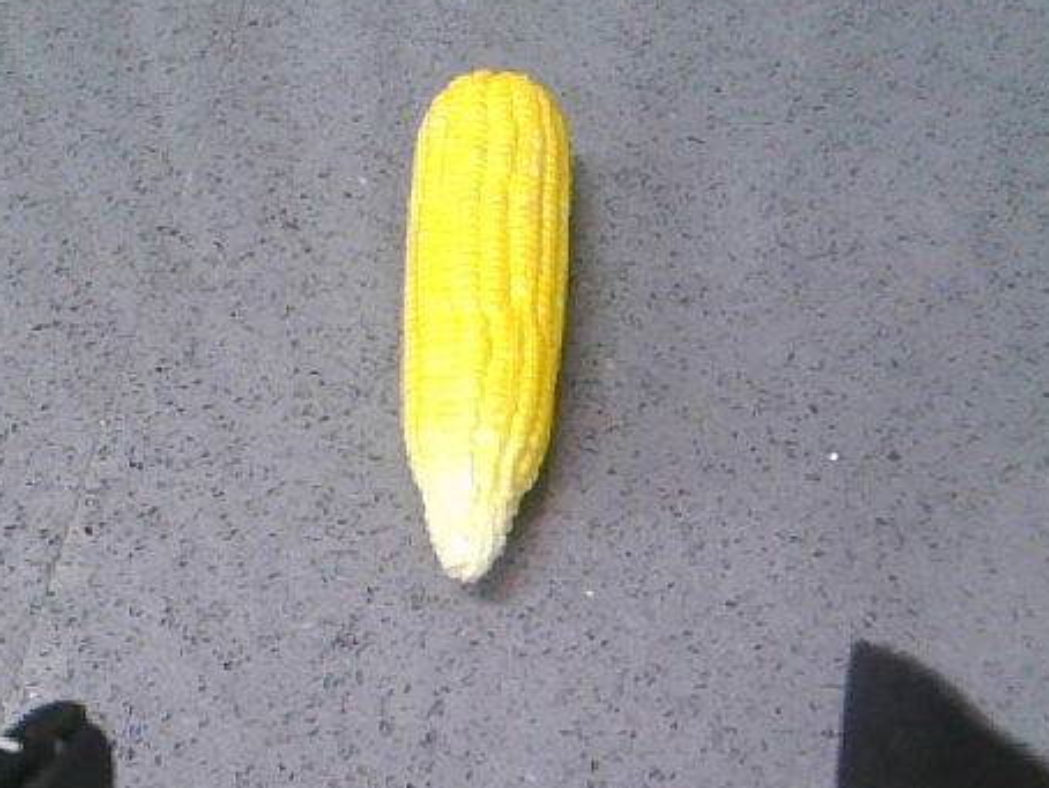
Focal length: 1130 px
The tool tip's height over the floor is 6 in.
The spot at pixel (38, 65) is 0 in above the floor.
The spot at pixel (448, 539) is 1 in above the floor.
